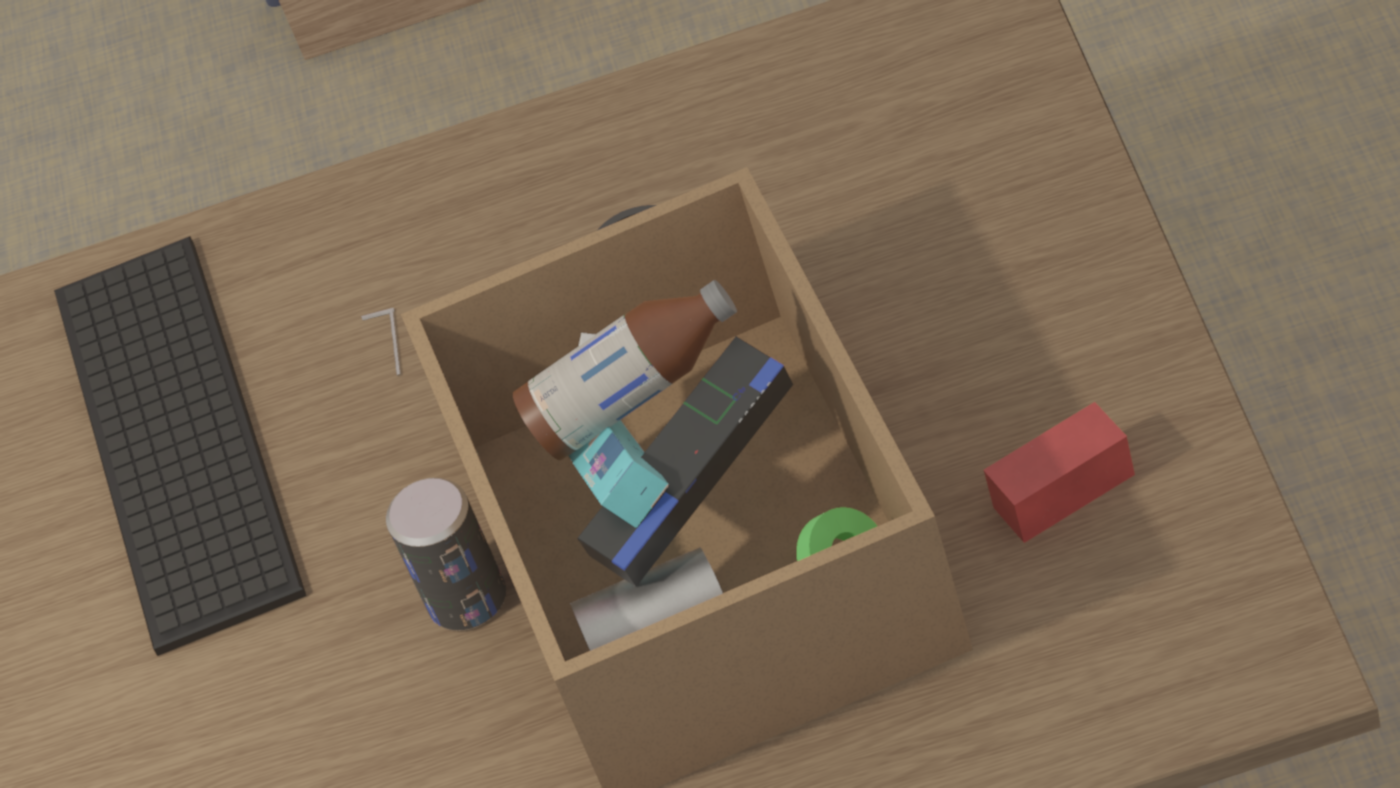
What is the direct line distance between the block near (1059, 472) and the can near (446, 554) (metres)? Estimated: 0.48 metres.
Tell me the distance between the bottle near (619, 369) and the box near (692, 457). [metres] Approximately 0.09 metres.
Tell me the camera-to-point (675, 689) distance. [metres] It's 2.65 metres away.
